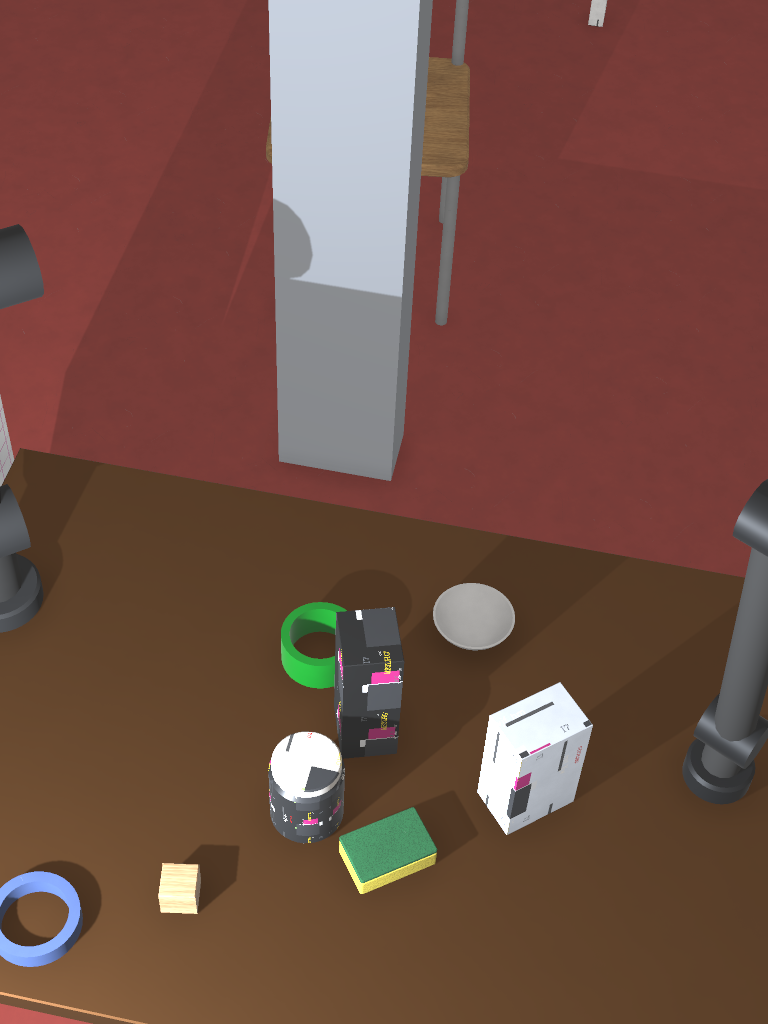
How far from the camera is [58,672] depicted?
6.239 ft

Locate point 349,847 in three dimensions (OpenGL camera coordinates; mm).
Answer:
(-39, -376, -1724)

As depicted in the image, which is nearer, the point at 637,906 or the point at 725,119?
the point at 637,906

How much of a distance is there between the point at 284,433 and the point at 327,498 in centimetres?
16.6

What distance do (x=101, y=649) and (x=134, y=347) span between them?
1740mm

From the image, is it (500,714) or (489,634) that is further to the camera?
(489,634)

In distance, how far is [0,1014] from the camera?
252.5 centimetres

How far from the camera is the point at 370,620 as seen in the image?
68.15 inches

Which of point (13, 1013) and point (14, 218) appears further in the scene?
point (14, 218)

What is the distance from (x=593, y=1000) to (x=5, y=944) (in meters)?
0.63

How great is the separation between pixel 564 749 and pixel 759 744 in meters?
0.23

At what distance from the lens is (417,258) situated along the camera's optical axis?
3.80 metres

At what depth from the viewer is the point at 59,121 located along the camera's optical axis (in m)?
4.12

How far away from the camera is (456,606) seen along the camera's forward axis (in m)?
1.98

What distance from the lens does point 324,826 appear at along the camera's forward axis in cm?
173.7

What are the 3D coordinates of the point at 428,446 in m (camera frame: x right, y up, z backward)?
(0.098, 0.145, -3.391)

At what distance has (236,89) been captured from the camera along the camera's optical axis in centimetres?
424.1
